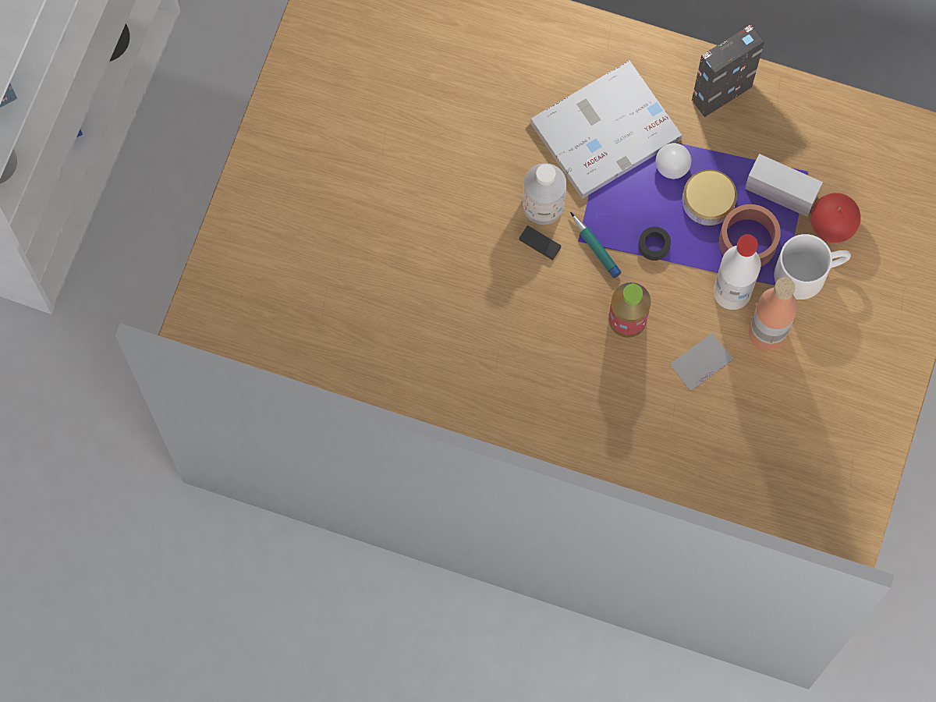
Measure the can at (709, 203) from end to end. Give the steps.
Real size ≈ 9.1 cm
Opposite edges: (709, 169), (709, 225)
Size in the image = 225 − 169 = 56 px
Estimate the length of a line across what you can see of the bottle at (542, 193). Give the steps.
Real size ≈ 6.4 cm
Opposite edges: (524, 192), (565, 195)
Size in the image = √((565 − 524)² + (195 − 192)²) = 41 px
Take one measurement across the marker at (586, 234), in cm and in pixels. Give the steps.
Real size ≈ 12.9 cm
Opposite edges: (570, 212), (617, 275)
Size in the image = √((617 − 570)² + (275 − 212)²) = 79 px
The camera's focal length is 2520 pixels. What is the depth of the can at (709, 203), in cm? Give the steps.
Distance from the camera = focal length × real size / size in the image = 2520 × 9.1 / 56 = 409.5 cm
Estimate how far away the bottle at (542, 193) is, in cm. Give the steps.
Distance from the camera = focal length × real size / size in the image = 2520 × 6.4 / 41 = 393.4 cm
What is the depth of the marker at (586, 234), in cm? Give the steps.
Distance from the camera = focal length × real size / size in the image = 2520 × 12.9 / 79 = 411.5 cm
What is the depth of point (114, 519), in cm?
458.4
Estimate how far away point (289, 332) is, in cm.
396.2
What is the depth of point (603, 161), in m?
4.022
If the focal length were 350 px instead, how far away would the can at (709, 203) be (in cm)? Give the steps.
Distance from the camera = focal length × real size / size in the image = 350 × 9.1 / 56 = 56.9 cm
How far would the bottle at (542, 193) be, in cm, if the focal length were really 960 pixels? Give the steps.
Distance from the camera = focal length × real size / size in the image = 960 × 6.4 / 41 = 149.9 cm
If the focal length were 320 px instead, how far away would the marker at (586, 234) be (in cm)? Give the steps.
Distance from the camera = focal length × real size / size in the image = 320 × 12.9 / 79 = 52.3 cm
